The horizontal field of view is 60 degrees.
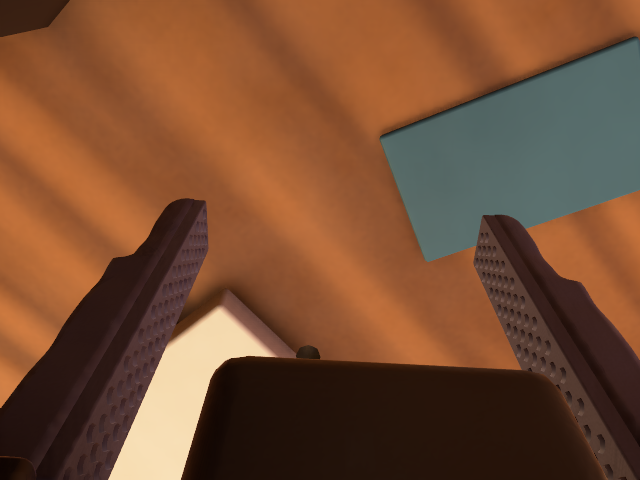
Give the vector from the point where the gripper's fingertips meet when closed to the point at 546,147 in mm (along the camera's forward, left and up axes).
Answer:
(30, -74, 30)

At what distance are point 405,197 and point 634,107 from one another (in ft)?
0.273

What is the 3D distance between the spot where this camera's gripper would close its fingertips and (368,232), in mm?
51

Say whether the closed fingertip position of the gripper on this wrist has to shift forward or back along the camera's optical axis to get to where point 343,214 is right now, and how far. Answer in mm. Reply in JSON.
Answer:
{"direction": "forward", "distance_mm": 46}

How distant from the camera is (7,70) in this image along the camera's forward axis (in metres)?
0.194

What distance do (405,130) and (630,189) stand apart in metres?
0.086

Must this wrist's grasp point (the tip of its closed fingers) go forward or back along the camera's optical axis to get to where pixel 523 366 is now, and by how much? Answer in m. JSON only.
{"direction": "back", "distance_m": 0.042}

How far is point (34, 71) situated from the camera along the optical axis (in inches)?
7.64

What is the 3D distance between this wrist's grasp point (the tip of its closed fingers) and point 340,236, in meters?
0.051

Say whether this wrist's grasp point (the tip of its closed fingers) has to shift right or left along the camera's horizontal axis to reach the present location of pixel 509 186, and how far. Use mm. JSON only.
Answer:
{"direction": "right", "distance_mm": 63}

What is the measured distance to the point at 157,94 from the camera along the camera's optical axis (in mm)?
197

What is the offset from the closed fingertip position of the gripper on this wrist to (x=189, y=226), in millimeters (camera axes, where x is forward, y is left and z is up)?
(-21, 41, 1)

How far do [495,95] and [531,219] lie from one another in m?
0.050

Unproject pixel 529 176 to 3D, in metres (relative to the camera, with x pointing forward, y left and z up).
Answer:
(0.203, -0.076, 0.023)

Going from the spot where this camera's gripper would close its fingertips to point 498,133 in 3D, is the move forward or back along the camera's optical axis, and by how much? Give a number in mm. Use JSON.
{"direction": "forward", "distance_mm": 28}

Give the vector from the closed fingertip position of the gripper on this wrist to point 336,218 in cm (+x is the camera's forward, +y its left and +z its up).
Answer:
(4.7, 0.0, 0.6)

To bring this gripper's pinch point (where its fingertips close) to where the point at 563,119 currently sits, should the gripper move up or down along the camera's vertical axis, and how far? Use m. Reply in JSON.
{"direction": "up", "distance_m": 0.039}

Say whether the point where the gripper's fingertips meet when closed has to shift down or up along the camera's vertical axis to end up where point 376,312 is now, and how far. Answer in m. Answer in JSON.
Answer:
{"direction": "down", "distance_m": 0.033}

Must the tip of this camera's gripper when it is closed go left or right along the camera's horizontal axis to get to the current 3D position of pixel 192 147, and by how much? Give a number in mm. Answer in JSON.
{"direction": "left", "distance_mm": 53}

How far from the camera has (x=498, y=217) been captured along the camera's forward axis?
16.1 cm
